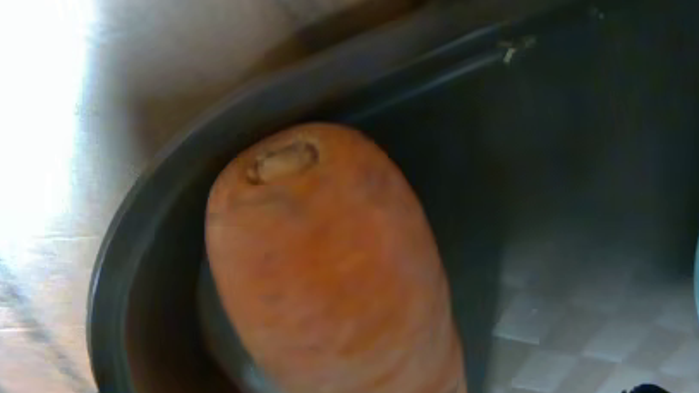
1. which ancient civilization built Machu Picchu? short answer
The Inca
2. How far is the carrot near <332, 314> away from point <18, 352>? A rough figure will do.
About 6 centimetres
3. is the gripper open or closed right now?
Can't tell from this view
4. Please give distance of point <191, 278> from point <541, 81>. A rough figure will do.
About 7 centimetres
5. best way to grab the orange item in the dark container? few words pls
Grip across its sides, gently but firmly
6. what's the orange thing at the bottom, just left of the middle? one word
Carrot
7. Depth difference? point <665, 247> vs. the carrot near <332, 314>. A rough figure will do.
About 3 centimetres
